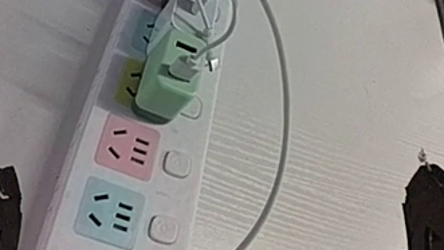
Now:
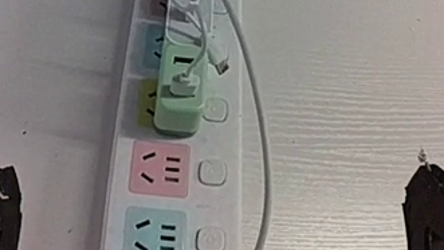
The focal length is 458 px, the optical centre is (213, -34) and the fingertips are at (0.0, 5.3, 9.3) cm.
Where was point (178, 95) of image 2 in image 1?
[175, 77]
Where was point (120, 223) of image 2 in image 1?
[78, 191]
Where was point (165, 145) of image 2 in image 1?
[138, 126]
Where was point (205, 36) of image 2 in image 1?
[208, 32]
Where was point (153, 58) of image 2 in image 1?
[141, 41]
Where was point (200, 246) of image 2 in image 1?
[153, 233]
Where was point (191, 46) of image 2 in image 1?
[193, 37]
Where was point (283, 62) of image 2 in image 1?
[252, 84]
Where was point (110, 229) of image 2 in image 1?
[67, 194]
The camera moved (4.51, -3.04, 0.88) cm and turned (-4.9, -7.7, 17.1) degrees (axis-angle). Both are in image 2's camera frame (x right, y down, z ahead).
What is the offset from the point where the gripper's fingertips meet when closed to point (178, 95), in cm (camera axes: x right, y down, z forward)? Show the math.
Same point in image 1: (175, 77)
Lens distortion: small
With the camera's turn undone = (175, 77) rotated by (4.9, 7.7, -17.1) degrees = (264, 34)
Disparity in x = 264 − 178 = 86 px
Pixels from centre = 264 − 213 = 51 px
Depth = (focal length × move right − pixels from centre × move ahead) ÷ disparity = (458 × 4.51 − 51 × 0.88) ÷ 86 = (2065.58 − 44.88) ÷ 86 = 2020.7 ÷ 86 = 23.5 cm
Right of the camera ≈ -1.9 cm
Down from the camera ≈ 6.8 cm
From the fingertips = (right, down, depth) − fingertips = (-1.9, 6.8, 23.5) − (0.0, 5.3, 9.3) = (-1.9, 1.5, 14.2) cm
Between the fingers? no
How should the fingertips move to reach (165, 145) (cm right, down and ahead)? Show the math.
Same point in image 1: (138, 126)
Lens distortion: large, but it mostly cancels out here
With the camera's turn undone = (138, 126) rotated by (4.9, 7.7, -17.1) degrees = (243, 88)
Disparity in x = 243 − 165 = 78 px
Pixels from centre = 243 − 213 = 30 px
Depth = (focal length × move right − pixels from centre × move ahead) ÷ disparity = (458 × 4.51 − 30 × 0.88) ÷ 78 = (2065.58 − 26.4) ÷ 78 = 2039.18 ÷ 78 = 26.1 cm
Right of the camera ≈ -2.9 cm
Down from the camera ≈ 10.8 cm
From the fingertips = (right, down, depth) − fingertips = (-2.9, 10.8, 26.1) − (0.0, 5.3, 9.3) = (-2.9, 5.5, 16.8) cm
Between the fingers? no
